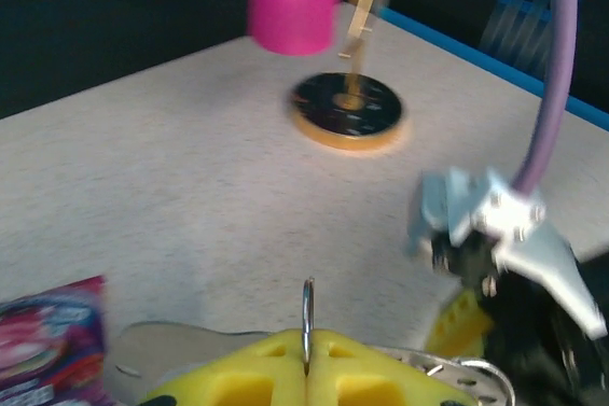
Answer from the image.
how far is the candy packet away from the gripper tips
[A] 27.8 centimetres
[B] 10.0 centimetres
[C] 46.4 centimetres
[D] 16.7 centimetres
[A] 27.8 centimetres
